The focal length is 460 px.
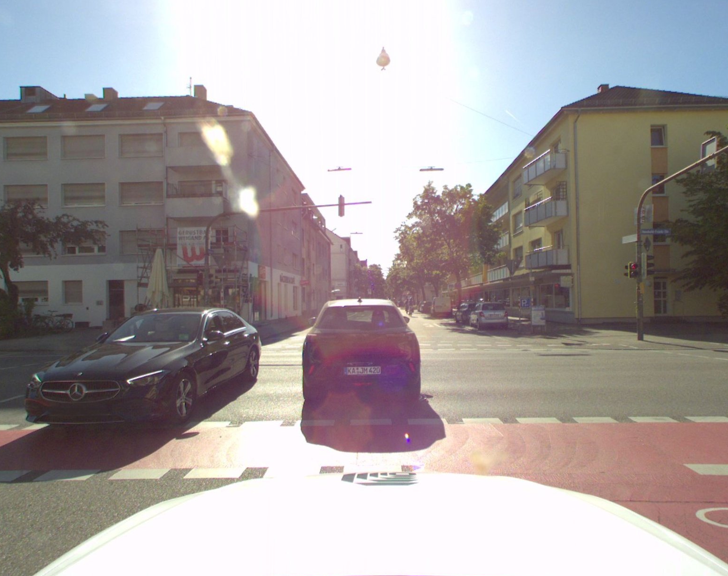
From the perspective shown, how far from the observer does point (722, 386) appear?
7.26 m

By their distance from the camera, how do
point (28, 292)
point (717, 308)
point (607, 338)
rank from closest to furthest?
1. point (607, 338)
2. point (717, 308)
3. point (28, 292)

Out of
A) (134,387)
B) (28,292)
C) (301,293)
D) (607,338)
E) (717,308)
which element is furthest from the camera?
(301,293)

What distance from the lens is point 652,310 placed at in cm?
2541

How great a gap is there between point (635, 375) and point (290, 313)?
30.9m

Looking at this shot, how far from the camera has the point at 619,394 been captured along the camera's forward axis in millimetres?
6919

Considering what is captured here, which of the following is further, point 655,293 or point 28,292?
point 28,292

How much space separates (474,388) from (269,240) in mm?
25601

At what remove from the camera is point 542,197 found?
27602mm

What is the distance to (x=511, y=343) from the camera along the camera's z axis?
16.5 meters

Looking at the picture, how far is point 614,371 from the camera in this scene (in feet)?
29.3

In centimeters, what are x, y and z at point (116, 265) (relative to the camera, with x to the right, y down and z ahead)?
(-1441, -124, 2687)

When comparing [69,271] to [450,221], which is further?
[450,221]

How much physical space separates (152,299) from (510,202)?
28841 mm

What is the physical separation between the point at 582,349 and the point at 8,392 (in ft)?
45.5

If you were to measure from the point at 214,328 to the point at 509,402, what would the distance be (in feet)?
16.6

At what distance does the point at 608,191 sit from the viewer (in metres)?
25.7

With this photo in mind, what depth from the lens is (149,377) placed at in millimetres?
5706

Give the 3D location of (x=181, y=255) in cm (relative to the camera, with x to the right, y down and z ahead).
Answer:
(-958, -167, 2424)

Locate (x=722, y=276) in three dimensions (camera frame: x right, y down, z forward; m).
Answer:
(15.57, -0.49, 19.57)

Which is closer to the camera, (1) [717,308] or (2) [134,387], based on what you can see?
(2) [134,387]

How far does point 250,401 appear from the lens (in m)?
7.11

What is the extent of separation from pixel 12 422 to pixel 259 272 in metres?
22.4
